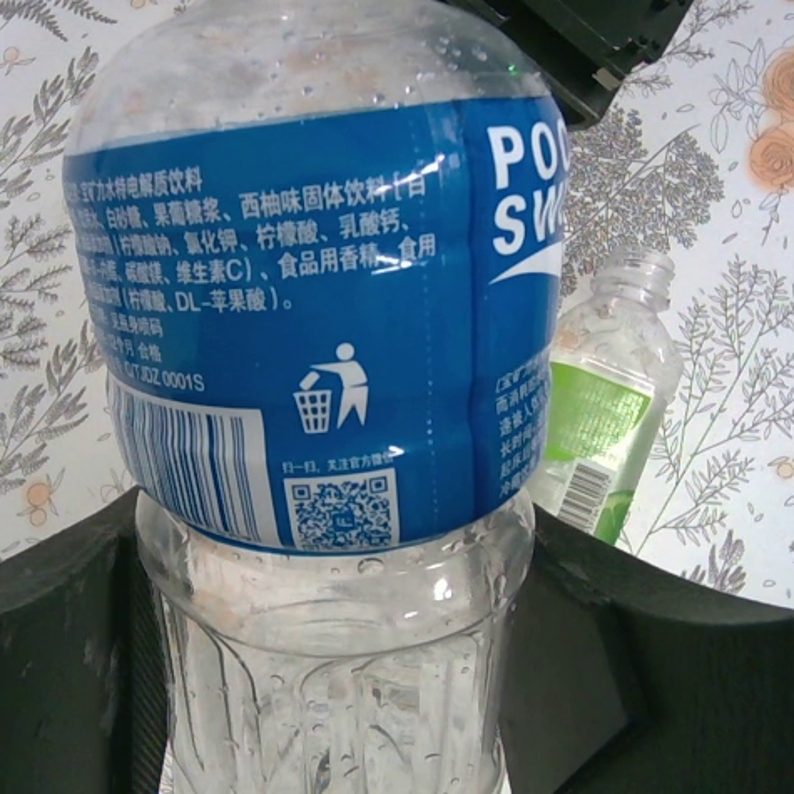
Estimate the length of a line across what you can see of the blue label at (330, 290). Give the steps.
Physical span: about 4.3 cm
Endpoints: (311, 119), (359, 548)
Span in pixels = sqrt((359 - 311)^2 + (548 - 119)^2) = 432 px
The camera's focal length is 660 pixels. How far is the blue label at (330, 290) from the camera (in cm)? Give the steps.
Depth = focal length * physical span / span in pixels = 660 * 4.3 / 432 = 6.6 cm
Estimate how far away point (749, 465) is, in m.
0.308
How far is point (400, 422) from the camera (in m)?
0.066
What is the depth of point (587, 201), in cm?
32.4
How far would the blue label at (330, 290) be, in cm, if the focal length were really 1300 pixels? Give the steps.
Depth = focal length * physical span / span in pixels = 1300 * 4.3 / 432 = 12.9 cm
